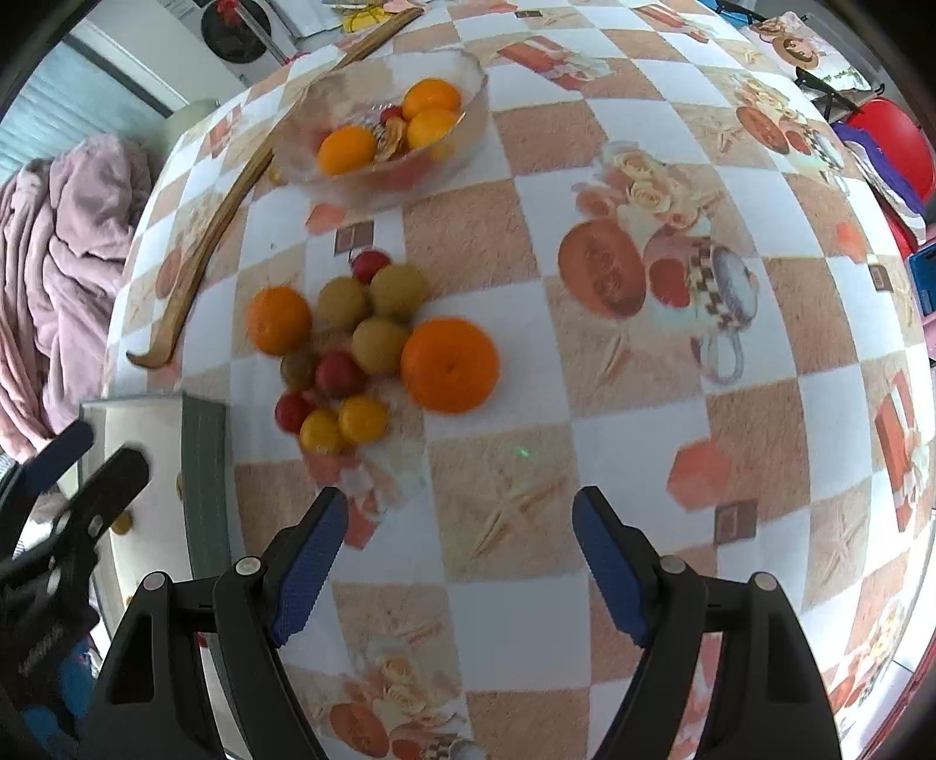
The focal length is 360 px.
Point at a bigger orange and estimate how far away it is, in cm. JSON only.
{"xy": [449, 364], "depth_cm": 13.1}
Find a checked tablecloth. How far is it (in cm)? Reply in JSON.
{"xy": [632, 409], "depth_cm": 14.1}
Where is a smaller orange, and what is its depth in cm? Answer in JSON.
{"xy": [278, 318], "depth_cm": 15.7}
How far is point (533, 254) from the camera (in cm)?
16.0
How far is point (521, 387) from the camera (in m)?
0.153
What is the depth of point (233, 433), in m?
0.189
